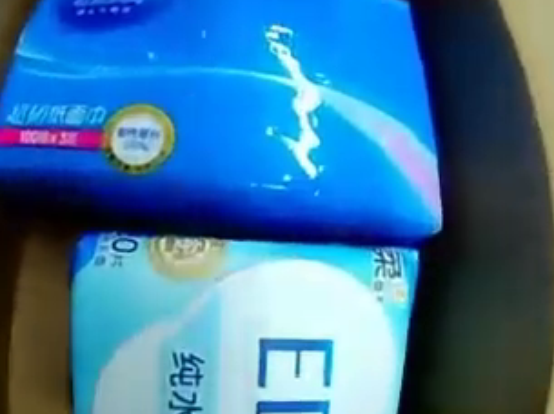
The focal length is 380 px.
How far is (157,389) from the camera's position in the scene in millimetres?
74

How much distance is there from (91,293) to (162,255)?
0.02 m

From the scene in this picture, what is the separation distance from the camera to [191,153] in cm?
9.3

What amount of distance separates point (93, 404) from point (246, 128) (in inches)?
3.04

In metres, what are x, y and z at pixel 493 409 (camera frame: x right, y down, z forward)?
(0.058, 0.047, 0.076)

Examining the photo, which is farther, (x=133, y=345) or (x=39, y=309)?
(x=39, y=309)

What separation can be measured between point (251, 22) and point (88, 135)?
5.8 cm

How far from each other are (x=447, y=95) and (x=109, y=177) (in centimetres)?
11.0

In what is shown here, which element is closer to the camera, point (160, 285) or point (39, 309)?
point (160, 285)

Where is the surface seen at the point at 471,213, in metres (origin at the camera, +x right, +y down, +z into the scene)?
(0.058, 0.000, 0.103)

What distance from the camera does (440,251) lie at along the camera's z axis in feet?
0.38

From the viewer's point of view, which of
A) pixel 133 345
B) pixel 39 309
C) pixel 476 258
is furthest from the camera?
pixel 39 309

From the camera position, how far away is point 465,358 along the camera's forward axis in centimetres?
9.2

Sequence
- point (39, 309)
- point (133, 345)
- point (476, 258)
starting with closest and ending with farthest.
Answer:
point (133, 345) → point (476, 258) → point (39, 309)

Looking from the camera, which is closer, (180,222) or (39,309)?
(180,222)

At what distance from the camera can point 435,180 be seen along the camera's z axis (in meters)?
0.11

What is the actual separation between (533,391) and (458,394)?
0.097ft

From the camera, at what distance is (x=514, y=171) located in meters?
0.09

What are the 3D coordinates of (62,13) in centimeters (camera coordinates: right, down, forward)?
(-6.2, -6.3, 9.4)

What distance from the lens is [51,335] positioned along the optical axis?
0.12 m

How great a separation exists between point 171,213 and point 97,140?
0.090ft

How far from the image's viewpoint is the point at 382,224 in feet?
0.35

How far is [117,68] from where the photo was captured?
9.2 centimetres
